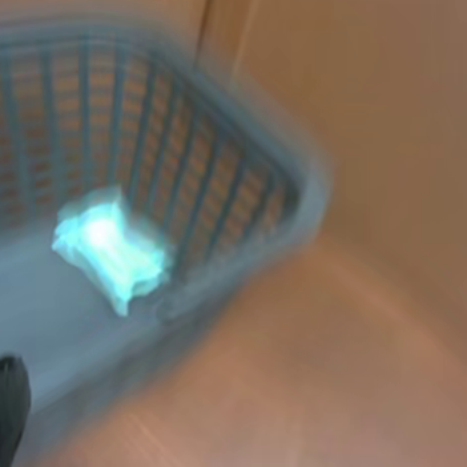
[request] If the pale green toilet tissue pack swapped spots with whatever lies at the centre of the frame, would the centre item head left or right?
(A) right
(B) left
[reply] (B)
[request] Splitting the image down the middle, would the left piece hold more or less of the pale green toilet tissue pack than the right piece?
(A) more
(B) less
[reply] (A)
